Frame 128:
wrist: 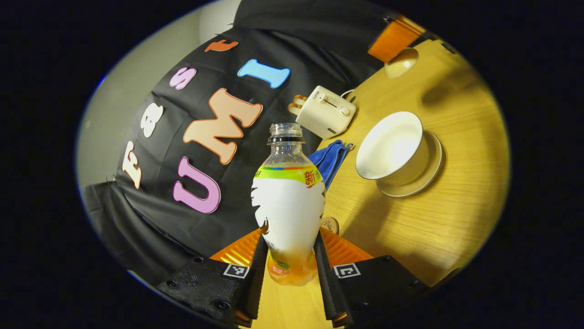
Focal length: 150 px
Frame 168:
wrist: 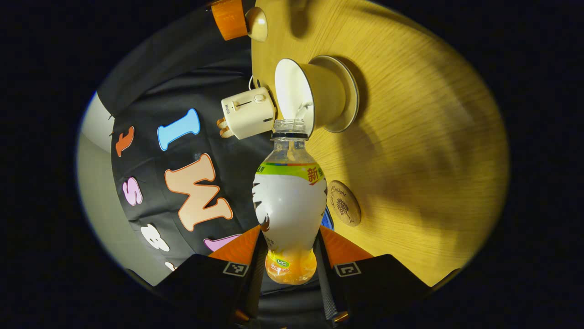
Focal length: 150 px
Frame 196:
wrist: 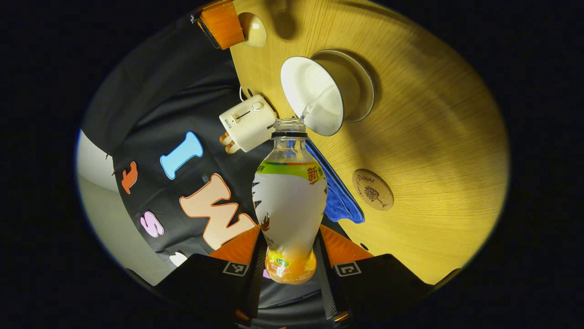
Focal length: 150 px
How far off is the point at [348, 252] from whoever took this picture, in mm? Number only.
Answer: 81
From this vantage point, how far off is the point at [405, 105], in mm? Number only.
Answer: 99
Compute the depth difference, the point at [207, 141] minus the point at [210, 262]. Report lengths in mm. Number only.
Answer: 606
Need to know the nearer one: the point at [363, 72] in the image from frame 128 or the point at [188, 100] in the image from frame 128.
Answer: point at [188, 100] in the image from frame 128
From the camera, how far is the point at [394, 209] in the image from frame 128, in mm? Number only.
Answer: 127
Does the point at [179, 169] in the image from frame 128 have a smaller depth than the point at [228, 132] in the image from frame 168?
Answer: No
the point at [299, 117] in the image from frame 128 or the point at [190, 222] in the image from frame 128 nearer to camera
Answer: point at [299, 117] in the image from frame 128
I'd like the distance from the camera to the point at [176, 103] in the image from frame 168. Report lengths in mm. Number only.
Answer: 627
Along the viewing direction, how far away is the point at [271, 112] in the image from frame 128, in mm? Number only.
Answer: 674
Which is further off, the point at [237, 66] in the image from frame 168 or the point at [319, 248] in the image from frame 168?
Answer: point at [237, 66] in the image from frame 168
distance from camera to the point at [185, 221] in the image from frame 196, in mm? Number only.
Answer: 572
